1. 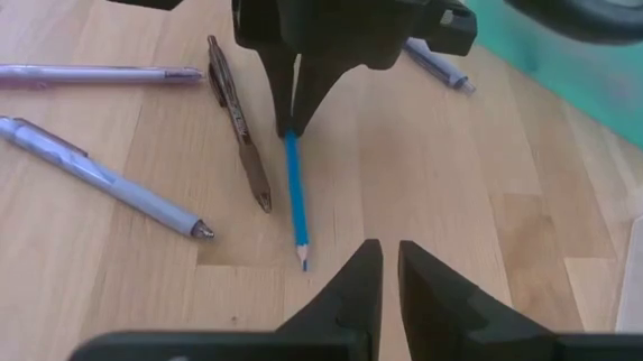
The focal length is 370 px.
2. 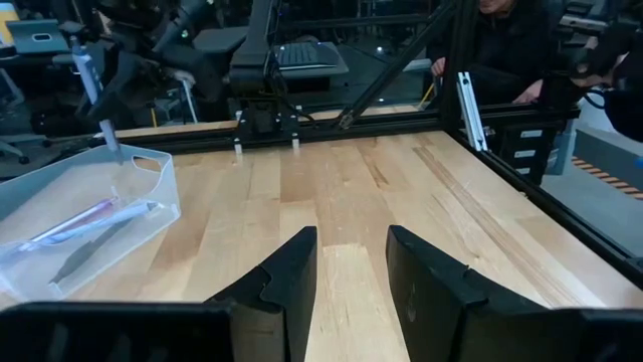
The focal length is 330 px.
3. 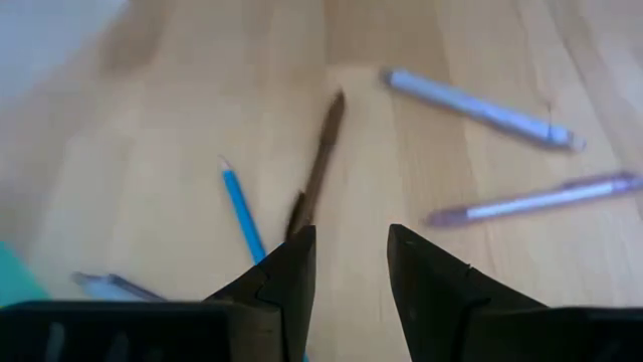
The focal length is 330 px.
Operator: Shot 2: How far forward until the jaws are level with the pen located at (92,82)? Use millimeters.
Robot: About 259 millimetres.
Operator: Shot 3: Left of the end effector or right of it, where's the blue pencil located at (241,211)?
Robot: Left.
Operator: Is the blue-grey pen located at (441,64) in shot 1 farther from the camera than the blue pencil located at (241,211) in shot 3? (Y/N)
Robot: Y.
